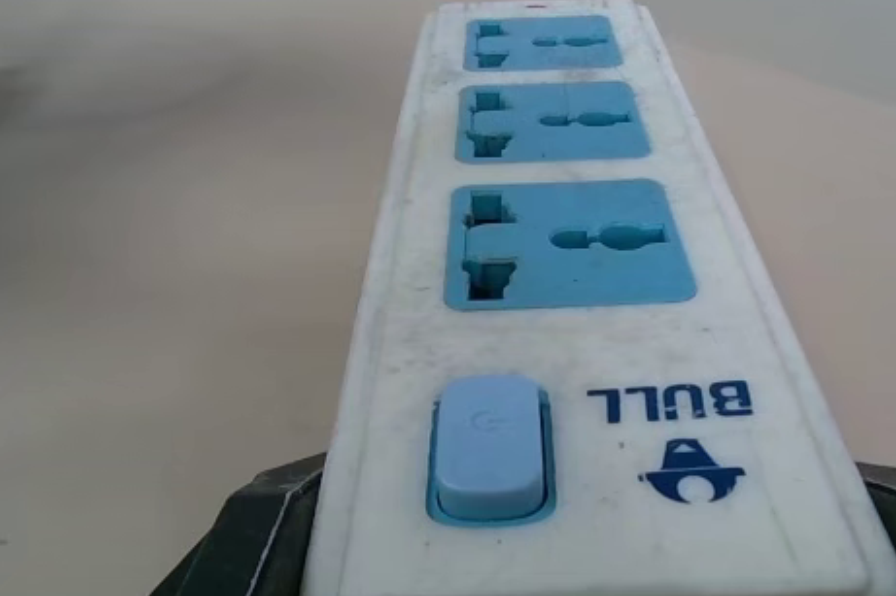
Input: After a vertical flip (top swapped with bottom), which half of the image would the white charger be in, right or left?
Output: right
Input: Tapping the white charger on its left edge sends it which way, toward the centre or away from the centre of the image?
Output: away from the centre
